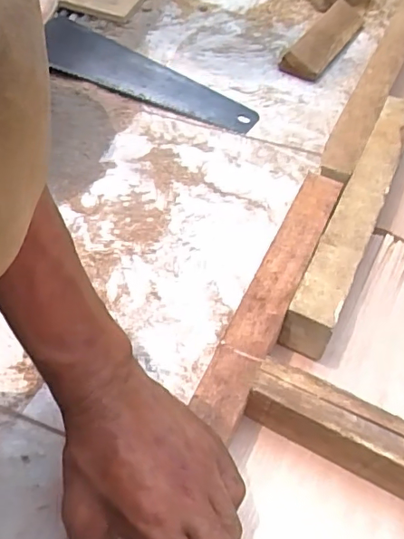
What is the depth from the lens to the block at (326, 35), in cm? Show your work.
Edges: (352, 6), (291, 76)
Actual size across the view: about 13.7 cm
Apparent size = sqrt((352 - 291)^2 + (76 - 6)^2) = 93 px
Focal length: about 520 px
Depth = focal length * actual size / apparent size = 520 * 13.7 / 93 = 76.6 cm
